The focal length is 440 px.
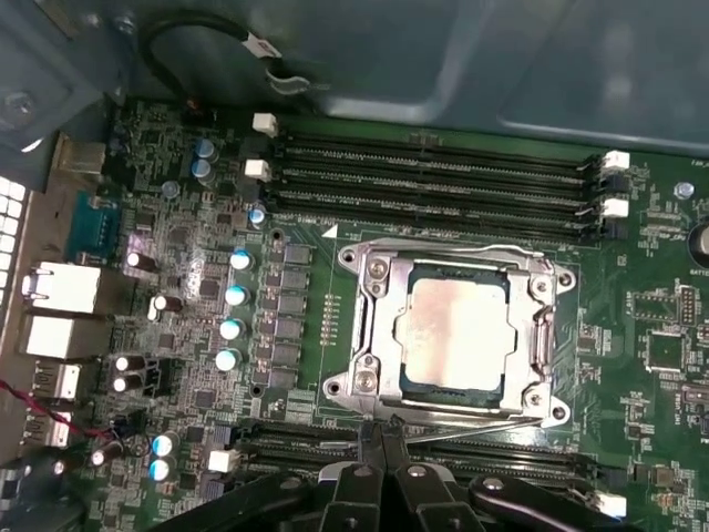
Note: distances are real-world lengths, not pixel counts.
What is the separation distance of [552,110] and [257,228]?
134 millimetres

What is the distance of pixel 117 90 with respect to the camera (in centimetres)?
15.9

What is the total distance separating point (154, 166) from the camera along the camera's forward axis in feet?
0.648

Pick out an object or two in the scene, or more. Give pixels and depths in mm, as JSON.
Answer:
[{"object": "green motherboard", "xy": [178, 200], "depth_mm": 195}, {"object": "cpu", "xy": [456, 334], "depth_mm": 180}]

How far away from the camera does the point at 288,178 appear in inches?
7.53

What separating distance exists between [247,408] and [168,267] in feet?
0.229

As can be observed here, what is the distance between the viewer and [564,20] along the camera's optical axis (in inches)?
5.12

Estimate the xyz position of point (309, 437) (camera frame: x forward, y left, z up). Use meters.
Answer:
(0.179, 0.018, -0.068)

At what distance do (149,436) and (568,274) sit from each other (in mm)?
192

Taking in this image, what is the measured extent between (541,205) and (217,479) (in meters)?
0.174

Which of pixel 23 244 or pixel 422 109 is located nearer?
pixel 23 244

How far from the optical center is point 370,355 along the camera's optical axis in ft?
0.598

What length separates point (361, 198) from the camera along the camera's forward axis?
0.195 meters

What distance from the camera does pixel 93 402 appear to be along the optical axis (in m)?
0.182

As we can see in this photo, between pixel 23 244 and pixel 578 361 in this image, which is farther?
pixel 578 361

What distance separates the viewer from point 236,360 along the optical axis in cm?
18.1

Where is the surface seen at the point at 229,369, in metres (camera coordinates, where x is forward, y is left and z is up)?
(0.178, 0.050, -0.039)
